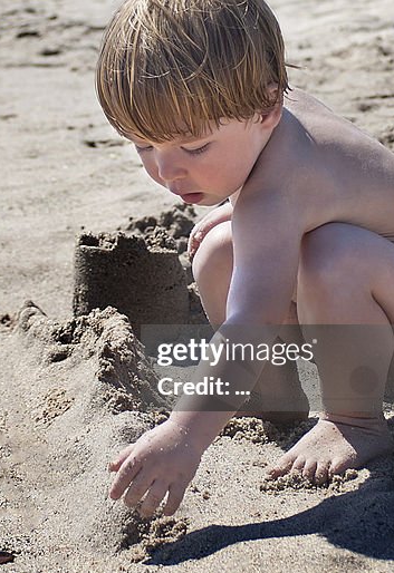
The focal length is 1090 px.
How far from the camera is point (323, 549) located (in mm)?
1497

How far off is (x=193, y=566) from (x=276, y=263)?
0.44 metres

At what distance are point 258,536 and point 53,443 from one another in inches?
18.3

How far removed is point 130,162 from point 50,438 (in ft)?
5.00

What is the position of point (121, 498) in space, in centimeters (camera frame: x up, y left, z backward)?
(-31, 11, -163)

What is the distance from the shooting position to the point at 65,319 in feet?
7.79

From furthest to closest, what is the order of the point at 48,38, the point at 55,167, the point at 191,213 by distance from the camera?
the point at 48,38
the point at 55,167
the point at 191,213

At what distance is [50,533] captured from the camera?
1.67 metres

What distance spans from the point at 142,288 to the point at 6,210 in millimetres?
874

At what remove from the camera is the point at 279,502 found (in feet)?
5.63

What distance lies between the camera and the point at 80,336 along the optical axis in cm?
213

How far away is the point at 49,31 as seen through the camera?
5.17 meters

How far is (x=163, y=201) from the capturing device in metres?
2.90

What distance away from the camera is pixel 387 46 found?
4.24 metres

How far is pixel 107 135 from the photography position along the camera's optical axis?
141 inches

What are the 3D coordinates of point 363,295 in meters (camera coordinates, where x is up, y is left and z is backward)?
(-0.01, -0.25, -1.68)

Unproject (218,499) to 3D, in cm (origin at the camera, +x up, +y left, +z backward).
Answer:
(-33, -3, -175)

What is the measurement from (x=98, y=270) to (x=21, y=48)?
2962 mm

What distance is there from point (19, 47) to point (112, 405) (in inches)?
134

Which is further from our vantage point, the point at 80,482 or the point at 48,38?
the point at 48,38

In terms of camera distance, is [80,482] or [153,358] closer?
[80,482]

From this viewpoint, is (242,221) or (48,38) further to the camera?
(48,38)

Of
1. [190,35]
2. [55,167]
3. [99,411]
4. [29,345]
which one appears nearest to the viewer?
[190,35]
